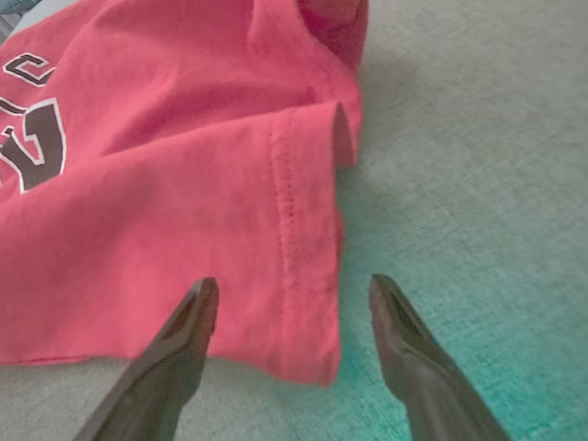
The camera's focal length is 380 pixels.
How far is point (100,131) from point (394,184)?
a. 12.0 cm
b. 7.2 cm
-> a
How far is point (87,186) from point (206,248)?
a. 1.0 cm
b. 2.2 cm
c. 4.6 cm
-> c
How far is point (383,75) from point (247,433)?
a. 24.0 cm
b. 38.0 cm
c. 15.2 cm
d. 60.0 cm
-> c
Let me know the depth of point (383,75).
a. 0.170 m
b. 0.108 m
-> a
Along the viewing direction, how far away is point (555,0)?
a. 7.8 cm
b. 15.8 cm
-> b
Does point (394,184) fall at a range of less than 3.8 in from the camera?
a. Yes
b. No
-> b
